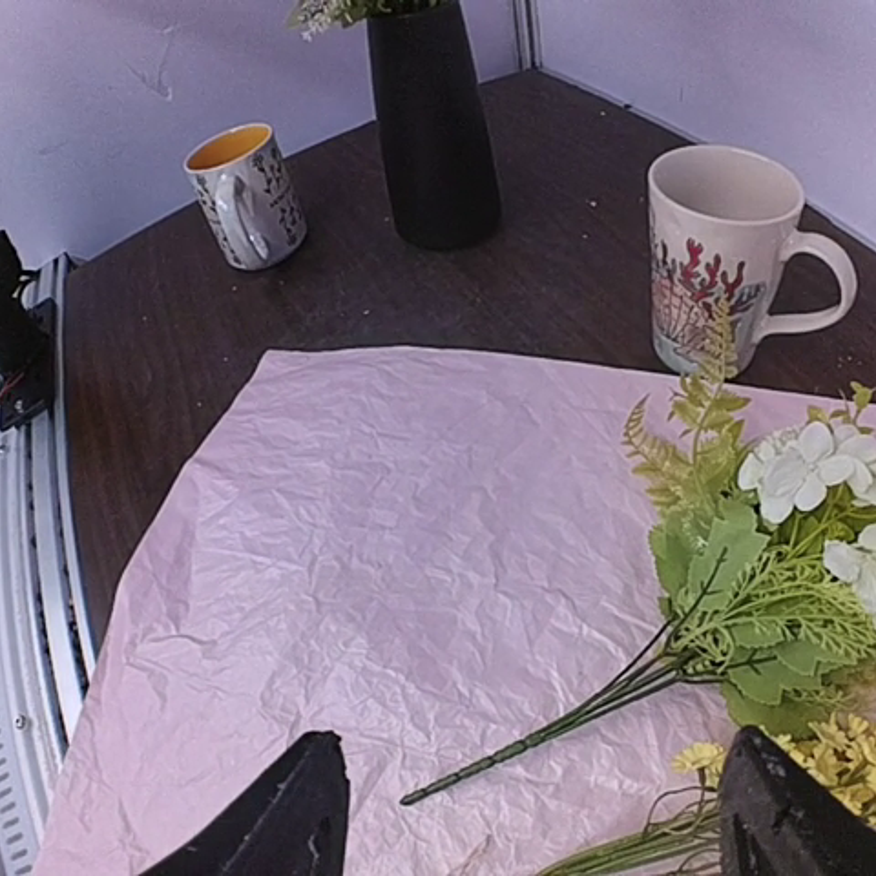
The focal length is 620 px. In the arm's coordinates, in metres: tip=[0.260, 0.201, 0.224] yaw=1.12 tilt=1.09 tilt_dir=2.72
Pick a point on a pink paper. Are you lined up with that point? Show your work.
Pink paper: at (395, 557)
Where the gripper would land if it went straight down: (555, 824)
Gap right in the image ≈ -0.088 m
Gap up in the image ≈ 0.147 m
Image right, in the arm's axes = (cos(yaw), sin(yaw)) = (cos(1.12), sin(1.12)) = (0.436, 0.900)
Image up, in the arm's axes = (-sin(yaw), cos(yaw)) = (-0.900, 0.436)
Move = gap right * image right + gap up * image up = -0.088 * (0.436, 0.900) + 0.147 * (-0.900, 0.436) = (-0.171, -0.015) m
Goal = tip + move = (0.260, 0.201) + (-0.171, -0.015) = (0.089, 0.186) m
Length of the move = sqrt((-0.171)^2 + (-0.015)^2) = 0.172 m
Lined up (within 0.02 m)? 0.172 >= 0.02, so no
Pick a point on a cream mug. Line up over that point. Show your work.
Cream mug: at (703, 238)
Where the gripper would land if it went straight down: (555, 824)
Gap right in the image ≈ 0.093 m
Gap up in the image ≈ 0.264 m
Image right, in the arm's axes = (cos(yaw), sin(yaw)) = (cos(1.12), sin(1.12)) = (0.436, 0.900)
Image up, in the arm's axes = (-sin(yaw), cos(yaw)) = (-0.900, 0.436)
Move = gap right * image right + gap up * image up = 0.093 * (0.436, 0.900) + 0.264 * (-0.900, 0.436) = (-0.197, 0.199) m
Goal = tip + move = (0.260, 0.201) + (-0.197, 0.199) = (0.063, 0.400) m
Length of the move = sqrt((-0.197)^2 + 0.199^2) = 0.280 m
Lined up already (within 0.02 m)? 0.280 >= 0.02, so no
